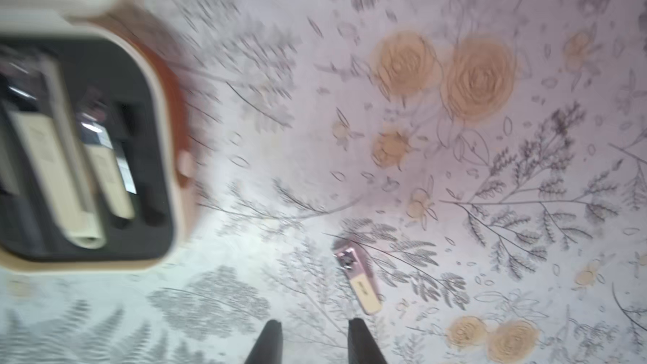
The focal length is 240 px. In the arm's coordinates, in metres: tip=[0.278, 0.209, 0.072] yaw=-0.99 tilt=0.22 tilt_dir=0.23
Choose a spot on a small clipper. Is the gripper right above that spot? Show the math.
Small clipper: pixel (352, 262)
Where the gripper would land: (307, 258)
Offset right in the picture ≈ 0.026 m
Offset up in the picture ≈ 0.001 m
Picture right, in the arm's axes = (cos(yaw), sin(yaw)) = (cos(-0.99), sin(-0.99)) = (0.549, -0.836)
Picture up, in the arm's axes = (-sin(yaw), cos(yaw)) = (0.836, 0.549)
Move = offset right * picture right + offset up * picture up = 0.026 * (0.549, -0.836) + 0.001 * (0.836, 0.549) = (0.015, -0.021) m
Goal = tip + move = (0.278, 0.209) + (0.015, -0.021) = (0.293, 0.188) m
Distance to move = sqrt(0.015^2 + (-0.021)^2) = 0.026 m
Lined up (within 0.02 m)? 0.026 >= 0.02, so no
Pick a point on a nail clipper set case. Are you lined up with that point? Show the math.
Nail clipper set case: pixel (83, 185)
Where the gripper would land: (307, 258)
Offset right in the picture ≈ -0.113 m
Offset up in the picture ≈ 0.049 m
Picture right, in the arm's axes = (cos(yaw), sin(yaw)) = (cos(-0.99), sin(-0.99)) = (0.549, -0.836)
Picture up, in the arm's axes = (-sin(yaw), cos(yaw)) = (0.836, 0.549)
Move = offset right * picture right + offset up * picture up = -0.113 * (0.549, -0.836) + 0.049 * (0.836, 0.549) = (-0.021, 0.121) m
Goal = tip + move = (0.278, 0.209) + (-0.021, 0.121) = (0.257, 0.330) m
Distance to move = sqrt((-0.021)^2 + 0.121^2) = 0.123 m
Lined up (within 0.02 m)? 0.123 >= 0.02, so no
